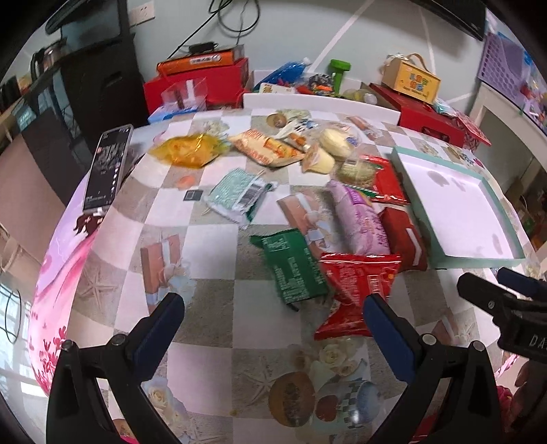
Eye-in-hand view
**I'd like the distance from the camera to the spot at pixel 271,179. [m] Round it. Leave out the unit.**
0.28

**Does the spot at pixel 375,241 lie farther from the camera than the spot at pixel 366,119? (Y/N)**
N

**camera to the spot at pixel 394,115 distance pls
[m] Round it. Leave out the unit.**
0.42

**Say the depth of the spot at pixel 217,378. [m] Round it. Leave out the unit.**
0.15

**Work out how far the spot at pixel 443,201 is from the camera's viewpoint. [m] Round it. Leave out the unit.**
0.28

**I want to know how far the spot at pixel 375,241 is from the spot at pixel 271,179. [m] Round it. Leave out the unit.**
0.16

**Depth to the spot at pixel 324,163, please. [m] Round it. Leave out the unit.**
0.28

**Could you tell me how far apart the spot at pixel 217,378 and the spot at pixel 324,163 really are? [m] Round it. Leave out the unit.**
0.29

